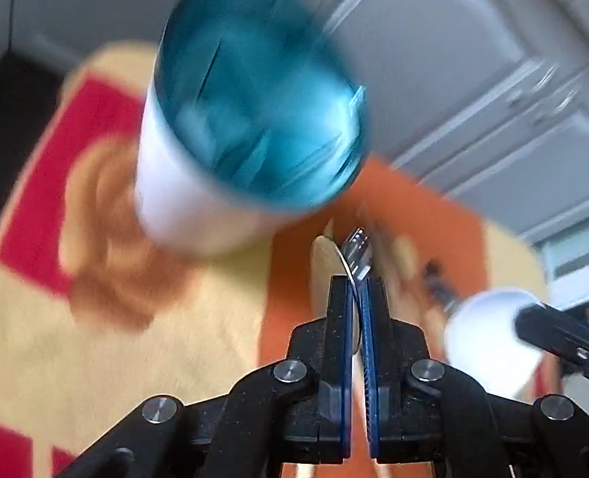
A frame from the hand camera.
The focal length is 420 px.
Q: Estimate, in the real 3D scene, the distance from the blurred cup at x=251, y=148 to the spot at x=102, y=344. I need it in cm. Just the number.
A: 14.8
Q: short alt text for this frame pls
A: Wrist-camera view over a colorful tabletop
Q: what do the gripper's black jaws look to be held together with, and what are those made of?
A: They look to be held with screws that seem to be metal.
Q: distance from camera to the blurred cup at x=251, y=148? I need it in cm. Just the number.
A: 24.4
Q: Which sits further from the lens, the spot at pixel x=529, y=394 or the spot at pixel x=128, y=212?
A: spot at pixel x=529, y=394
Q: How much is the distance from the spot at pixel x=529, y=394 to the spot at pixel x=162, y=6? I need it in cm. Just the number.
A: 73.7
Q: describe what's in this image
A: A black gripper reaches toward utensils on a yellow, orange and red patterned surface, with a white container with a teal interior at the top, another white item at the right and gray cabinet-like panels behind.
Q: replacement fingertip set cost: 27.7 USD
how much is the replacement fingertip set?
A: The replacement fingertip set costs 27.7 USD.
